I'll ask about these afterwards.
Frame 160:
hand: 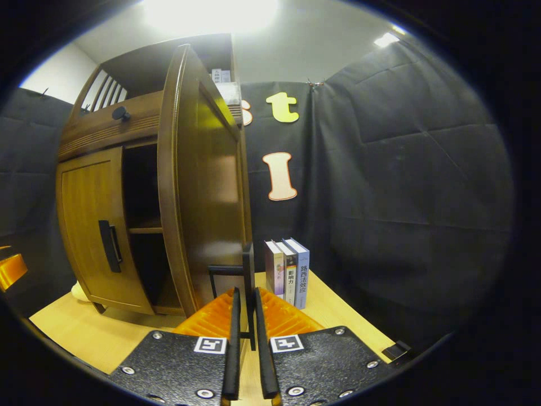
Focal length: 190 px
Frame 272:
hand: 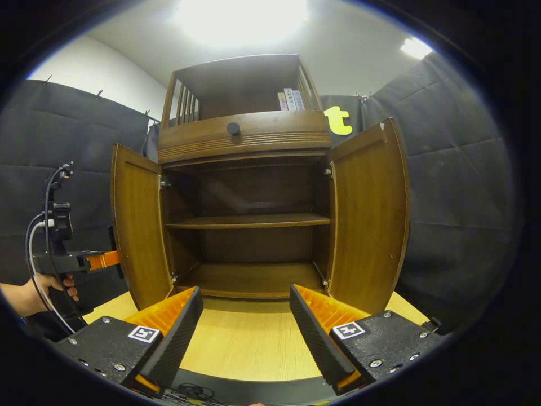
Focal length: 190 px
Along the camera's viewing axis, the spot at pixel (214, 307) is 56 cm out.
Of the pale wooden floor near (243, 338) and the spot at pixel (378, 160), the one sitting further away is the pale wooden floor near (243, 338).
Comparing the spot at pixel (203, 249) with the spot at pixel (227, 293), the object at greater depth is the spot at pixel (203, 249).
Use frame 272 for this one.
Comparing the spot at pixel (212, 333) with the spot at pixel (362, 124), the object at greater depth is the spot at pixel (362, 124).
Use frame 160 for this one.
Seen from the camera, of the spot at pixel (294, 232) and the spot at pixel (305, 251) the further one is the spot at pixel (294, 232).
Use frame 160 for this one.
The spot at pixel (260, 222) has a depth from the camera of 108 cm.
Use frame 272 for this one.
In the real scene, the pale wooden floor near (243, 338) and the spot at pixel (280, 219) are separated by 44 cm, point to point.
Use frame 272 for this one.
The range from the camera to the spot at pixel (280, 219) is 57 cm.
